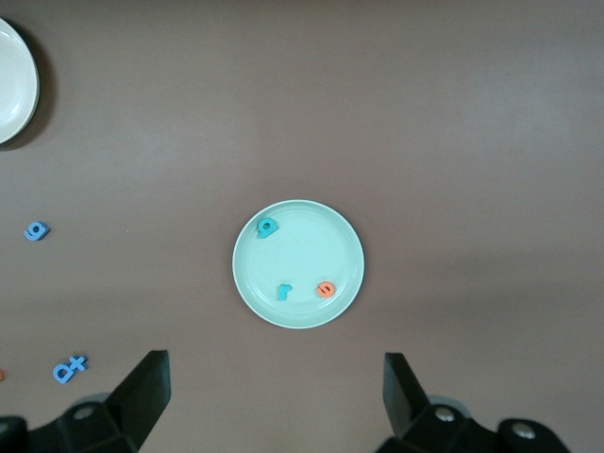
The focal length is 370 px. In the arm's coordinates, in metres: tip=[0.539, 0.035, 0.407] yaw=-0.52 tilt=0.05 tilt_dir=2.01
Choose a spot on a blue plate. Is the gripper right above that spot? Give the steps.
Blue plate: pixel (296, 245)
Where the gripper would land: (304, 243)
Gap right in the picture ≈ -0.013 m
Gap up in the picture ≈ -0.004 m
Picture right, in the arm's axes = (cos(yaw), sin(yaw)) = (cos(-0.52), sin(-0.52)) = (0.868, -0.497)
Picture up, in the arm's axes = (-sin(yaw), cos(yaw)) = (0.497, 0.868)
Move = gap right × picture right + gap up × picture up = -0.013 × (0.868, -0.497) + (-0.004) × (0.497, 0.868) = (-0.013, 0.003) m
Target = tip + move = (0.539, 0.035) + (-0.013, 0.003) = (0.526, 0.038) m
Distance to move = √((-0.013)² + 0.003²) = 0.013 m
Lined up (within 0.02 m)? 0.013 < 0.02, so yes
